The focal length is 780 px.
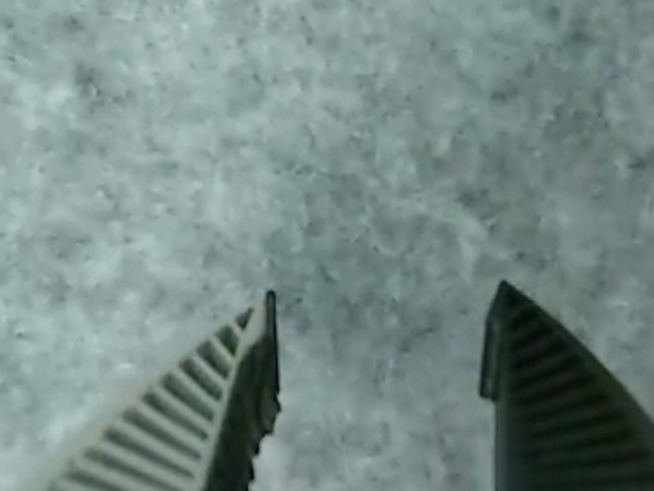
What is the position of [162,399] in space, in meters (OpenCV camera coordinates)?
(-0.021, 0.020, 0.102)

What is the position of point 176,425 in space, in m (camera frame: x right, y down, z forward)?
(-0.018, 0.022, 0.098)

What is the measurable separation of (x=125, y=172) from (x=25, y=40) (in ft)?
0.083

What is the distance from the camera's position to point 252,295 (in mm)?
136

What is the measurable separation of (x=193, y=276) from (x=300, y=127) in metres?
0.031

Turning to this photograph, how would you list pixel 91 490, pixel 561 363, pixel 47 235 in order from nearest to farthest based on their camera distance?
pixel 91 490 → pixel 561 363 → pixel 47 235

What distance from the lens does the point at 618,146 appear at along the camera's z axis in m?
0.138

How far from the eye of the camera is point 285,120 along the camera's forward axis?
132mm

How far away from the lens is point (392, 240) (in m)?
0.137

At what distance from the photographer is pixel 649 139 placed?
0.138 m

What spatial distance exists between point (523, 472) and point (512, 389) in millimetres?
16

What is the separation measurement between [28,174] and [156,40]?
0.030m

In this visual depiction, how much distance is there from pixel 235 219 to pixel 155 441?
0.048m

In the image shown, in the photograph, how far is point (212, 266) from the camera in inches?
5.31

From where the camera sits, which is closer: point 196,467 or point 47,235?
point 196,467

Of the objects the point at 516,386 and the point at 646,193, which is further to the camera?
the point at 646,193

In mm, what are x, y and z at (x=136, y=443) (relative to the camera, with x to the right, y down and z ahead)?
(-23, 23, 95)

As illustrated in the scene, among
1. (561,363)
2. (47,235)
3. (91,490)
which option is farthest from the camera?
(47,235)

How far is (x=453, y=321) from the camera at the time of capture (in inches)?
5.52

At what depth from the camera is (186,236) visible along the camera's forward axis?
0.438ft

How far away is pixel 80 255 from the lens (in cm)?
13.2

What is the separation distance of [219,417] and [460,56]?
73 mm

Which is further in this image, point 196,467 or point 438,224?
point 438,224
